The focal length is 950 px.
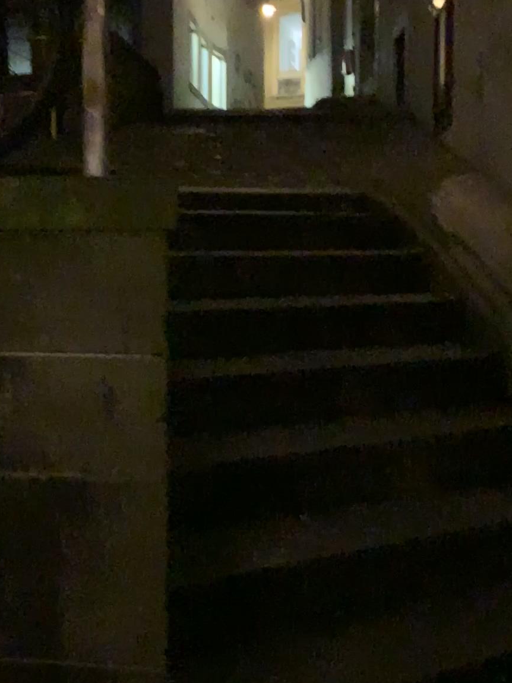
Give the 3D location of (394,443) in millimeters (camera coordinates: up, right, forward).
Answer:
(-335, 456, 3188)

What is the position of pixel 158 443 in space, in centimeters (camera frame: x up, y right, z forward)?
(-19, -18, 179)

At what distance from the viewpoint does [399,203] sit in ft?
15.9

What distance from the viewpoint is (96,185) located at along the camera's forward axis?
173 cm

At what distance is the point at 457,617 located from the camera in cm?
257

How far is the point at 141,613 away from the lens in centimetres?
181

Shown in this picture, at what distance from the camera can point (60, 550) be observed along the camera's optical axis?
1.82m

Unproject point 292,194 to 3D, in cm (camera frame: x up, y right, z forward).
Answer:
(74, 18, 475)

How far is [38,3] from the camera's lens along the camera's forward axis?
2.00 meters

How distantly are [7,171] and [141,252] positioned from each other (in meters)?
0.30

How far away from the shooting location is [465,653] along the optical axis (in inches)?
94.2

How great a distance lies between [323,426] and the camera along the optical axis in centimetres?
316

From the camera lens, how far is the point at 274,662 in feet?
7.48
